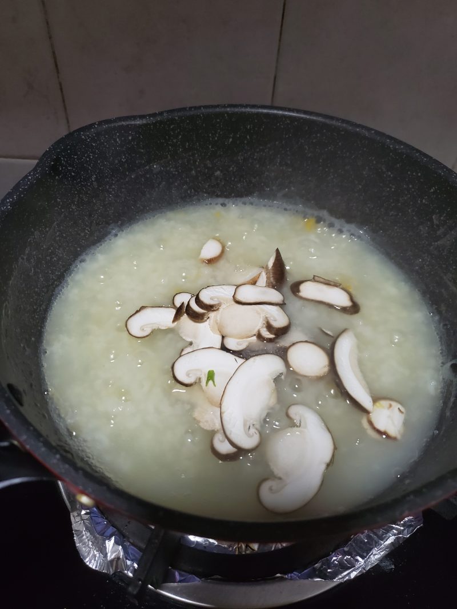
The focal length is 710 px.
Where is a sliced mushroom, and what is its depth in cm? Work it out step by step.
Location: (296, 461)
Endpoints: (277, 512), (313, 411)
Size in pixels = sqrt((313 - 277)^2 + (512 - 411)^2) = 107 px
Real size: about 5.3 cm
Distance = focal length * real size / size in pixels = 710 * 5.3 / 107 = 35.2 cm
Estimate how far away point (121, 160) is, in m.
0.441
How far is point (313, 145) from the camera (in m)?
0.458
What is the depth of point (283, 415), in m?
0.384
